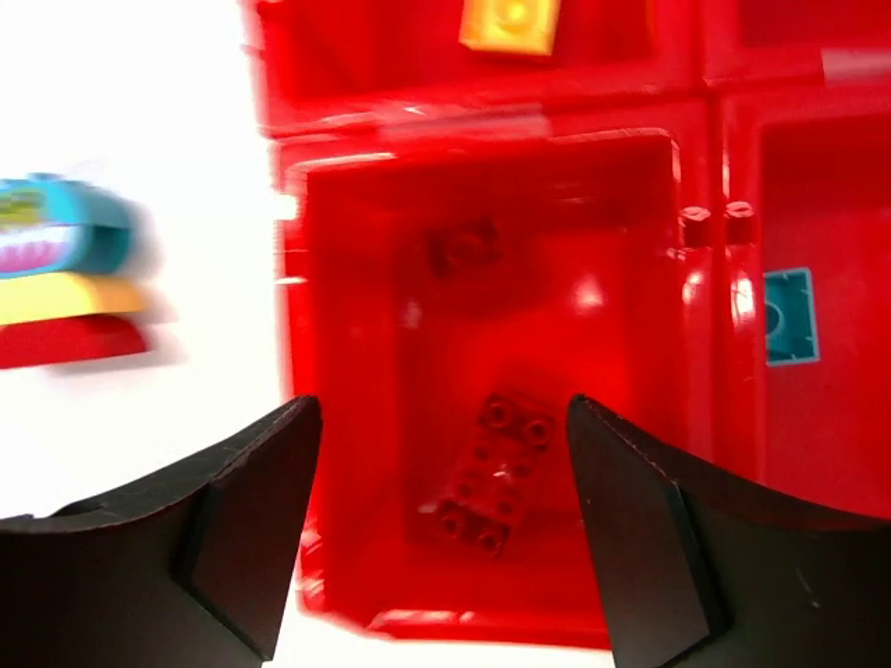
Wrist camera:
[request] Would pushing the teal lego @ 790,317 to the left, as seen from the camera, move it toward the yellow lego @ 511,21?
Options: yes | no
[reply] yes
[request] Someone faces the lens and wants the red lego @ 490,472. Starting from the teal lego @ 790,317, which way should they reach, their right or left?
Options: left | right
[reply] right
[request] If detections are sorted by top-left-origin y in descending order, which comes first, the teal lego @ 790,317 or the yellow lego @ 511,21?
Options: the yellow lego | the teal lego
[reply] the teal lego
